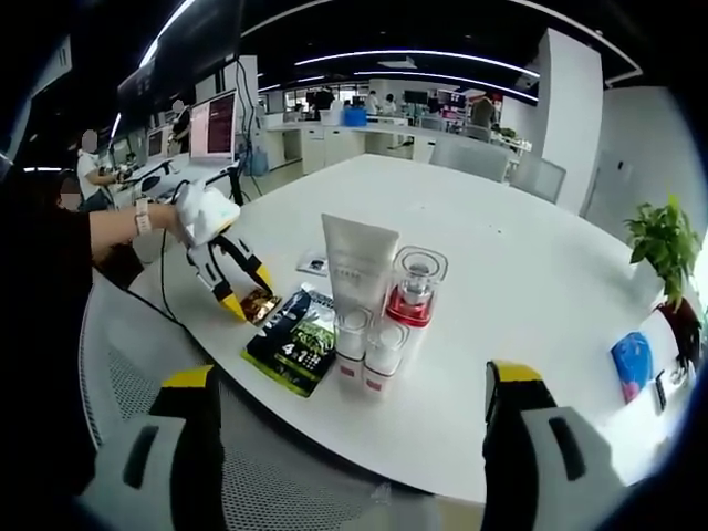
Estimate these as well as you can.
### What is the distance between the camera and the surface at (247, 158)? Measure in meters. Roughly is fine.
3.1 m.

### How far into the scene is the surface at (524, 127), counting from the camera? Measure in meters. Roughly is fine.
3.3 m.

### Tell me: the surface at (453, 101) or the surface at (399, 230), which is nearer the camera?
The surface at (399, 230).

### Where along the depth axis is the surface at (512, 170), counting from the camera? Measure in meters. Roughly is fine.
1.5 m.

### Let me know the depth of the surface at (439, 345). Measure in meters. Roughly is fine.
0.3 m.

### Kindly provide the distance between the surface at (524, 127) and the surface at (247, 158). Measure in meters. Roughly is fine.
5.4 m.

